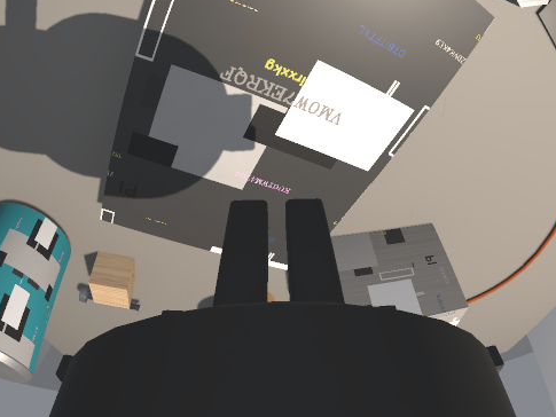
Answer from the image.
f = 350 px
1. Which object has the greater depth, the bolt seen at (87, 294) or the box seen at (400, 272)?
the bolt
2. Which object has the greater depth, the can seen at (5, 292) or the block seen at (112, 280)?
the block
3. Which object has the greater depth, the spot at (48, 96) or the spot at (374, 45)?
the spot at (48, 96)
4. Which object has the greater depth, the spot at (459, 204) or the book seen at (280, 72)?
the spot at (459, 204)
